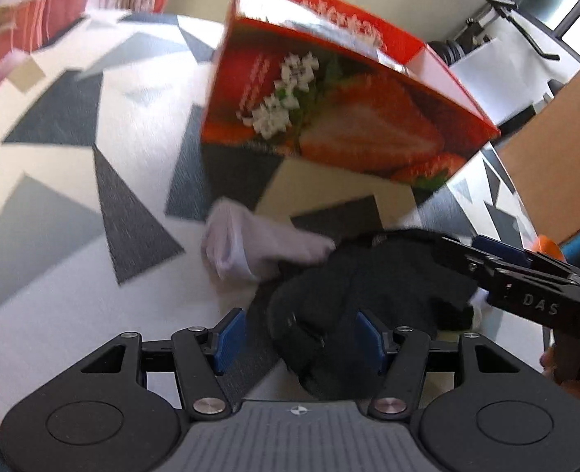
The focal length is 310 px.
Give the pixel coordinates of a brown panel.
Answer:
(572, 130)

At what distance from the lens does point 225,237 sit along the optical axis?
0.676 ft

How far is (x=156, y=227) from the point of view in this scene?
21.2 centimetres

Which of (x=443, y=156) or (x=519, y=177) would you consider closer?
(x=443, y=156)

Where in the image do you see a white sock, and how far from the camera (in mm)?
(256, 245), 212 mm

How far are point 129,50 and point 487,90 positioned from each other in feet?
4.470

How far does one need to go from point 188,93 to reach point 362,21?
0.274m

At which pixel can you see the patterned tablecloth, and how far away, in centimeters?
(59, 220), 18.1 centimeters

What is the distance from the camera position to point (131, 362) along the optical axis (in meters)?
0.073

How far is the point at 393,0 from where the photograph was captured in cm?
123.8

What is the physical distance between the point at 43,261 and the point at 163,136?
15.5cm

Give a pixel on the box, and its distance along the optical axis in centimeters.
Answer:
(338,109), 25.2 centimeters

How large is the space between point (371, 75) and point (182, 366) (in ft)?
0.796

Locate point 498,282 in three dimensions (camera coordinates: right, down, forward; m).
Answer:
(0.120, 0.026, 0.147)

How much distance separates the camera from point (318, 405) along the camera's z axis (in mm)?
60

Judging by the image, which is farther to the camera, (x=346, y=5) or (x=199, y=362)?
(x=346, y=5)

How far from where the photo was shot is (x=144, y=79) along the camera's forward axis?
11.40 inches

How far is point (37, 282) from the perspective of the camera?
0.506ft

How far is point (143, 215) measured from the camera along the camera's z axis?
21.3cm

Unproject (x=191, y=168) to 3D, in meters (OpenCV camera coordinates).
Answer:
(-0.085, -0.059, 0.252)

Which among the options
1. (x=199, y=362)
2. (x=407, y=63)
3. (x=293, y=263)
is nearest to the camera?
(x=199, y=362)
